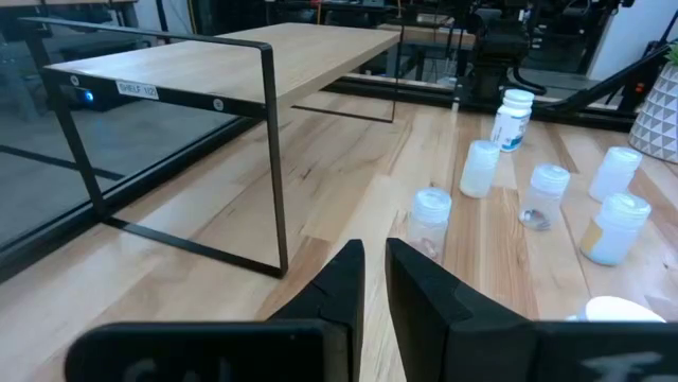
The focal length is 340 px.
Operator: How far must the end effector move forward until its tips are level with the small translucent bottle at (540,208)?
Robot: Looks like 23.1 centimetres.
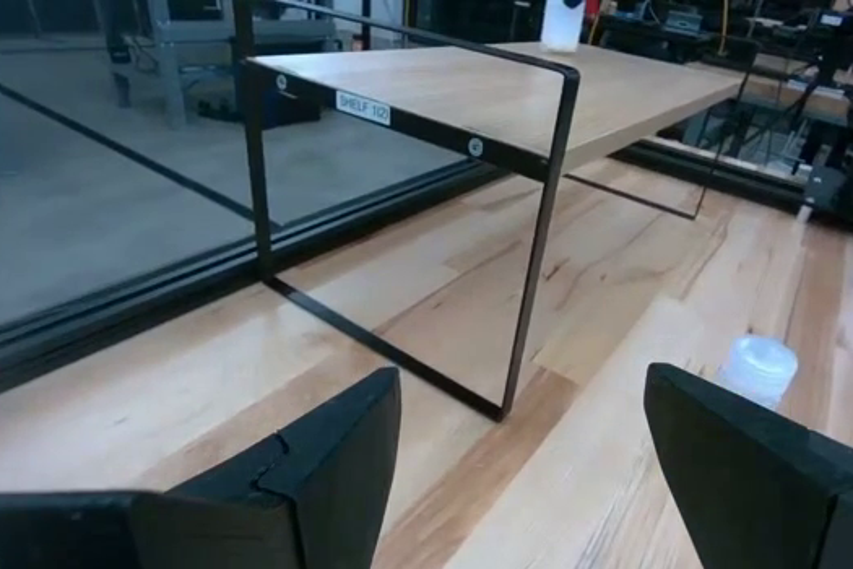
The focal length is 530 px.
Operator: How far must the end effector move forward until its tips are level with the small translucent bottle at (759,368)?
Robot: Looks like 14.1 centimetres.
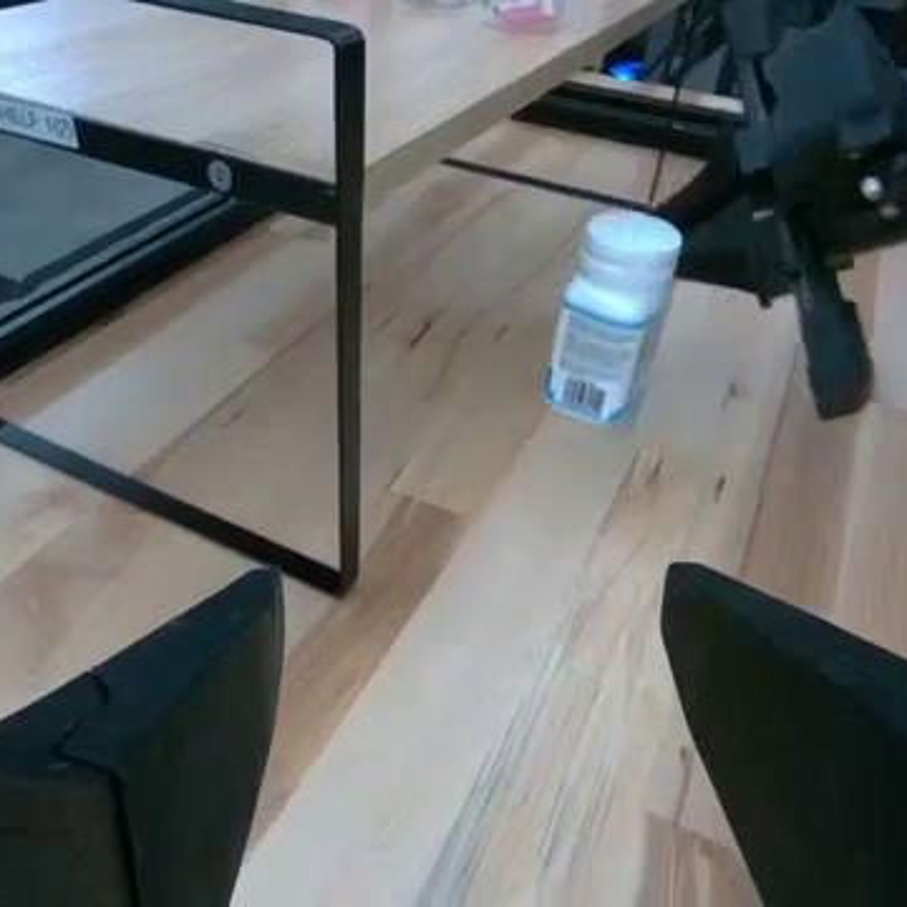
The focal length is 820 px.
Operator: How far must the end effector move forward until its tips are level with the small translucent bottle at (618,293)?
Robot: Looks like 23.5 centimetres.
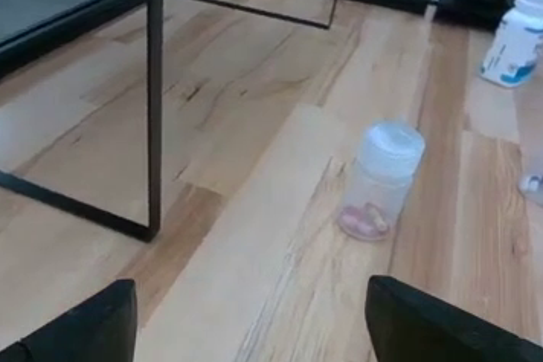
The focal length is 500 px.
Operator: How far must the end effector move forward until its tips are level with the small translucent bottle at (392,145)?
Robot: Looks like 15.9 centimetres.
